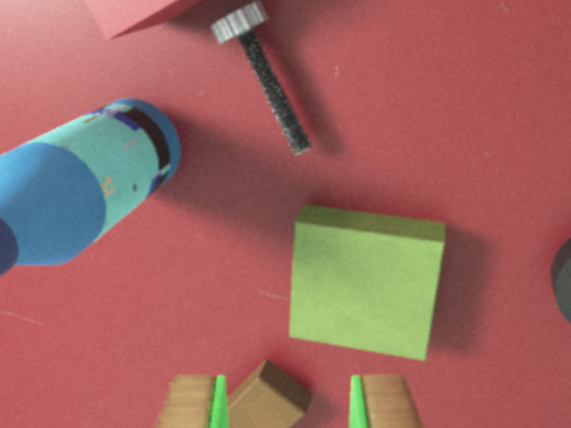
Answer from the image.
Farther one, the bottle seen at (58,192) or the bolt seen at (270,85)? The bolt.
Say which is nearer to the lens: the point at (339,421) or the box seen at (365,280). The box seen at (365,280).
How far apart, point to point, are the bolt seen at (270,85) and the bottle seen at (58,192)? Approx. 12.0 cm.
Let me know the depth of the block seen at (265,407). Approx. 40.6 cm.
For this image, determine the depth of the point at (450,353). Approx. 38.3 cm.
What's the camera's distance to the point at (21,343)? Approx. 47.1 cm.
How far from the camera would you say the point at (272,86) is? Approx. 32.5 cm.
